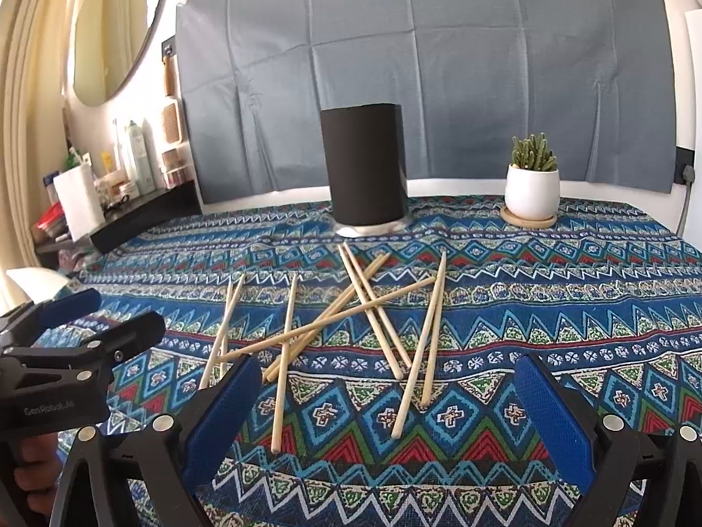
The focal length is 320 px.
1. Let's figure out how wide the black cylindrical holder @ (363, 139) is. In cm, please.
9.7 cm
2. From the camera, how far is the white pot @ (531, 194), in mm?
366 mm
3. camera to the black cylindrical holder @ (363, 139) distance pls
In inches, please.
13.8 in
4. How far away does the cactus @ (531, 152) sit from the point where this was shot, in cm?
36.0 cm
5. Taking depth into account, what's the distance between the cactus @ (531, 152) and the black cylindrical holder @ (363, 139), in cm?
21.7 cm
